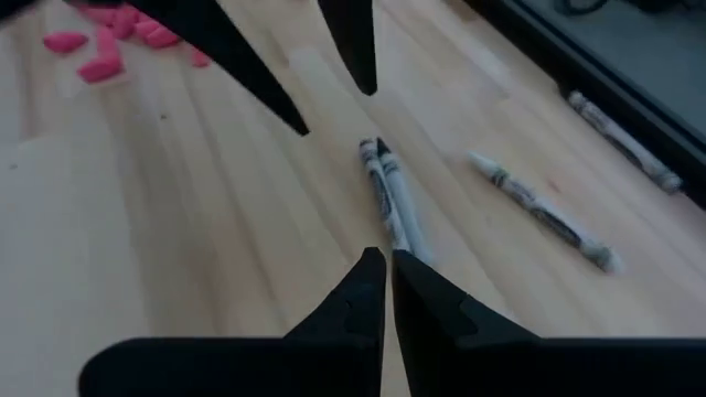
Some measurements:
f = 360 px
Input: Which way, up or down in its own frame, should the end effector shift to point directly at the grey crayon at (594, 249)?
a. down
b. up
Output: a.
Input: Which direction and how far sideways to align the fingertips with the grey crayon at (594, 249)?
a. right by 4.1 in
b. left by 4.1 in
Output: a.
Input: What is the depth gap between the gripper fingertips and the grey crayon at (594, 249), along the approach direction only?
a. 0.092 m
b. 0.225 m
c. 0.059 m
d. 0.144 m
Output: c.
